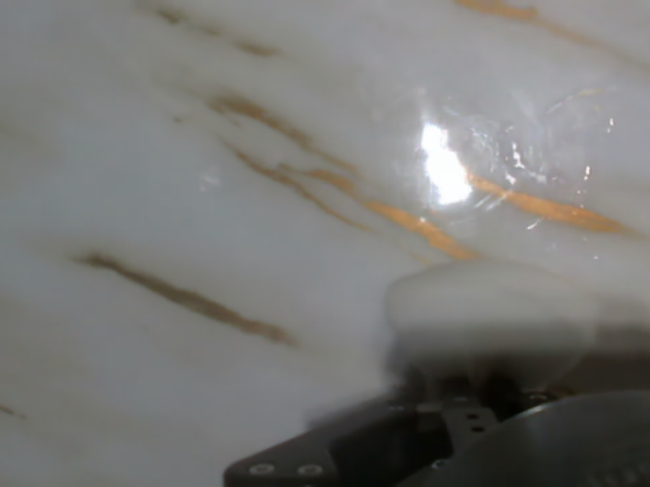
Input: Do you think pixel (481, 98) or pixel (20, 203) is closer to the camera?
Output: pixel (481, 98)
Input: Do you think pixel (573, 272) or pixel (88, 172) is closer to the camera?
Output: pixel (573, 272)
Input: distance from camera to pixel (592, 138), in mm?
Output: 208mm
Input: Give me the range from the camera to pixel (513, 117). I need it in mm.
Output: 213mm
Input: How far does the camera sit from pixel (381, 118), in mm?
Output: 222mm
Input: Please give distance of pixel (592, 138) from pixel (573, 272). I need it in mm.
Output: 47mm
